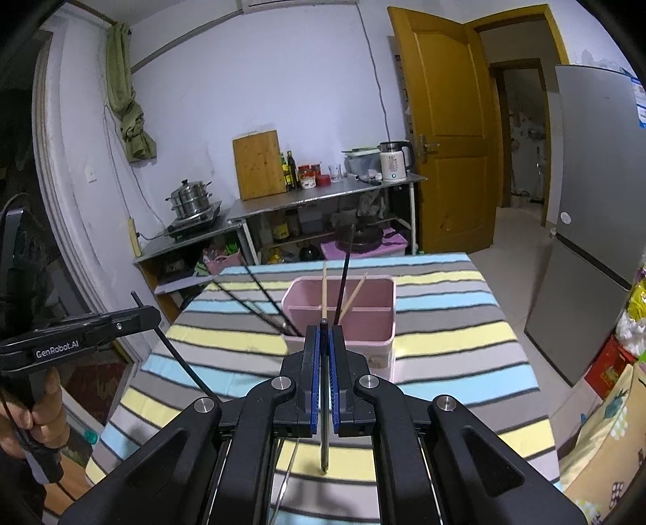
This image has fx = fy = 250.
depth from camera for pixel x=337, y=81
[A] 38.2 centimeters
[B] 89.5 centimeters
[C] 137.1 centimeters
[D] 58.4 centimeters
C
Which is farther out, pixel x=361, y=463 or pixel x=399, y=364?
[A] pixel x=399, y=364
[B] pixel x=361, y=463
A
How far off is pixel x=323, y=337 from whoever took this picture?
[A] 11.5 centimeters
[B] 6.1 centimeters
A
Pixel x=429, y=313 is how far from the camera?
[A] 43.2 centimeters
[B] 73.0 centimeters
A
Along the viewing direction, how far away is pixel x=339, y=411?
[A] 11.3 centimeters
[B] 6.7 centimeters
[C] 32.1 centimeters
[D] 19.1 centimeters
B
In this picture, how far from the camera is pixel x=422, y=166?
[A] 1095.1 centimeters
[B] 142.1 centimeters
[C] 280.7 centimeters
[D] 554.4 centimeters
B
